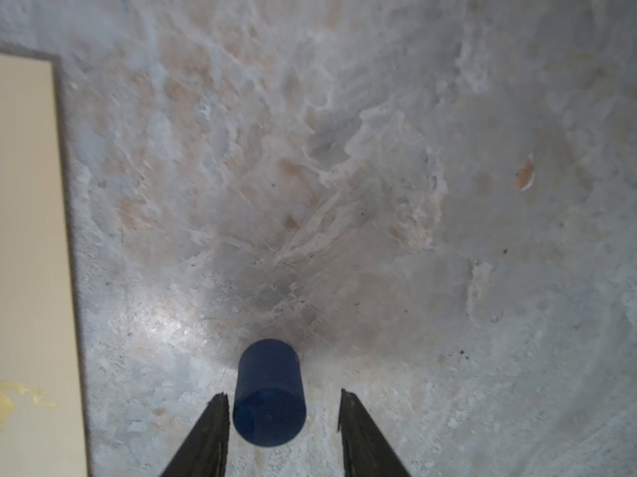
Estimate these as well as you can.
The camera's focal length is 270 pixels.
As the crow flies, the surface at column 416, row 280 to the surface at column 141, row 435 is 13.2 cm.
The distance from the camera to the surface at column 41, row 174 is 7.5 cm.
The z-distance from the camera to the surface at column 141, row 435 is 10.3 cm.
